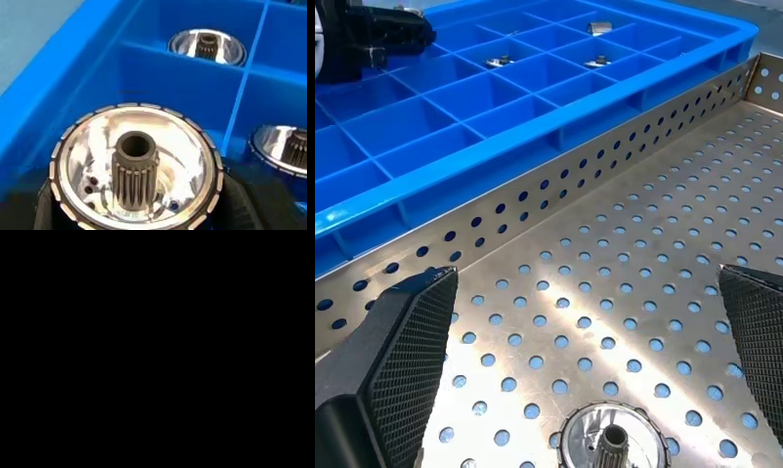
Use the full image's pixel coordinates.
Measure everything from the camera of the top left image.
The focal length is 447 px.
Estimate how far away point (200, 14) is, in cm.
21.2
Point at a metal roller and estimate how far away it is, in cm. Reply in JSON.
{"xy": [137, 191], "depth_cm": 8.9}
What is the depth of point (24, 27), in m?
0.284
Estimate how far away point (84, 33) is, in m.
0.153
